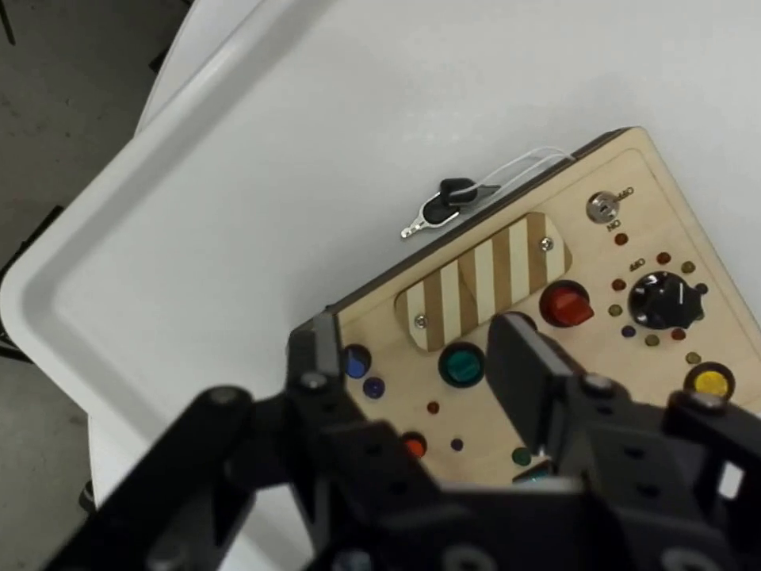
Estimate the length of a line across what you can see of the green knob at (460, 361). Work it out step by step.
Actual span: about 2.2 cm
Edge pixels: (460, 342), (460, 388)
Span in the image = 388 - 342 = 46 px
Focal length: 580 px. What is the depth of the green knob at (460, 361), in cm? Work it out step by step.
Distance = focal length * actual span / span in the image = 580 * 2.2 / 46 = 27.7 cm
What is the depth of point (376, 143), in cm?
29.9
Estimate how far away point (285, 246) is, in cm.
31.2
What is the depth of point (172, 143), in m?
0.294
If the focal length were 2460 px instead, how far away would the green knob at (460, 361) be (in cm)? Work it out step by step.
Distance = focal length * actual span / span in the image = 2460 * 2.2 / 46 = 117.7 cm
